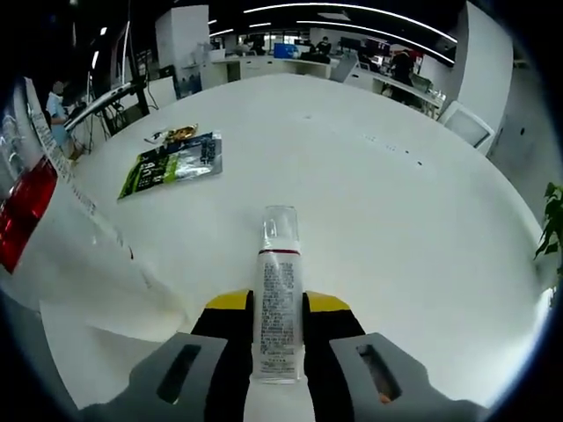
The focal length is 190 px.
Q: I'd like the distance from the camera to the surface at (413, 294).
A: Somewhere near 0.116 m.
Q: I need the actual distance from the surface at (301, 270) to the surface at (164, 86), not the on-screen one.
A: 2.140 m
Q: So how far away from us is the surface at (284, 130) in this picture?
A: 0.286 m from the camera.
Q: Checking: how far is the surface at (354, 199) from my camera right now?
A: The camera is 0.186 m from the surface at (354, 199).
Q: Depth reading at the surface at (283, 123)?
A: Estimated at 0.306 m.
